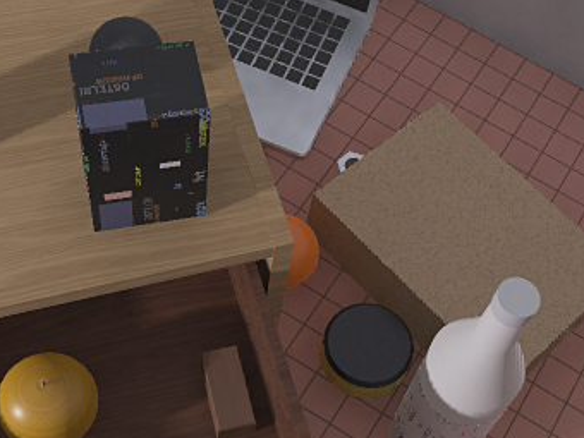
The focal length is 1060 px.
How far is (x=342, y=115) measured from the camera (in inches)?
45.20

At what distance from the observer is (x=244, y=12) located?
1.191m

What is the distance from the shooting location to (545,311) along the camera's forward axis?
968mm

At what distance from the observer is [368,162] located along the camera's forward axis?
103.2 cm

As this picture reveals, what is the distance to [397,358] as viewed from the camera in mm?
972

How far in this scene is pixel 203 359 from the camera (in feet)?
2.707

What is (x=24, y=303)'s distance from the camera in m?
0.737
